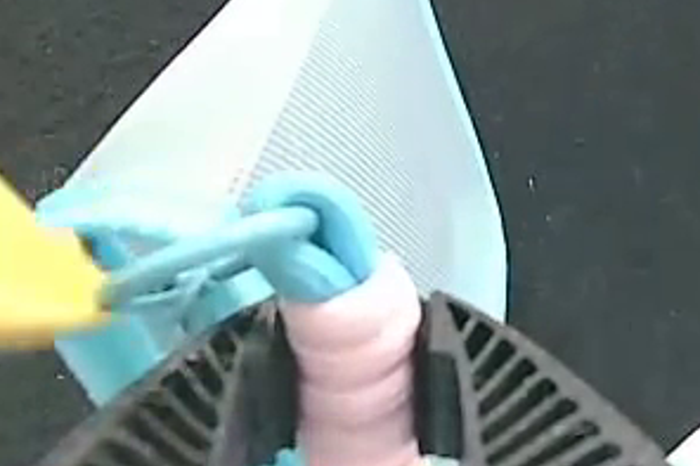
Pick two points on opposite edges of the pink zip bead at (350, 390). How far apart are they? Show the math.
Physical size ~ 1.4 cm
Edges: (300, 397), (413, 383)
Size in the image = sqrt((413 - 300)**2 + (397 - 383)**2) = 114 px
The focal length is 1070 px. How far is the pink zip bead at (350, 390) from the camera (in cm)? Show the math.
Depth = focal length * physical size / size in the image = 1070 * 1.4 / 114 = 13.1 cm
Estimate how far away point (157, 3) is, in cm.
35.3
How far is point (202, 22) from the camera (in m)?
0.355
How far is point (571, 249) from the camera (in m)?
0.351
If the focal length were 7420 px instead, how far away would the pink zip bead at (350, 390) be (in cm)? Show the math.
Depth = focal length * physical size / size in the image = 7420 * 1.4 / 114 = 91.1 cm
